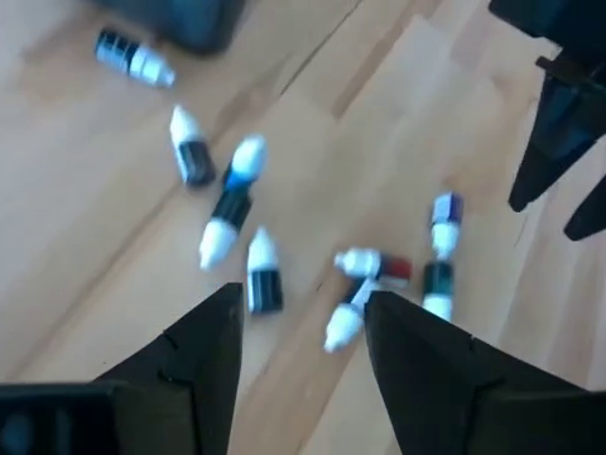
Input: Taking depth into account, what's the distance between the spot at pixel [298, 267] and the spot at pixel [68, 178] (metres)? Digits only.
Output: 0.123
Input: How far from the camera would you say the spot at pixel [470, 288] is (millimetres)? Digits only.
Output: 269
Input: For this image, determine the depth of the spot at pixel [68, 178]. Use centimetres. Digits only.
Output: 18.5
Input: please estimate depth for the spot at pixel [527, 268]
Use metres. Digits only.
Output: 0.296
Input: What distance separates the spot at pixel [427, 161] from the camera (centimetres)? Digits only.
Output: 29.1
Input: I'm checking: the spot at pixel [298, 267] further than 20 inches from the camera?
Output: Nope
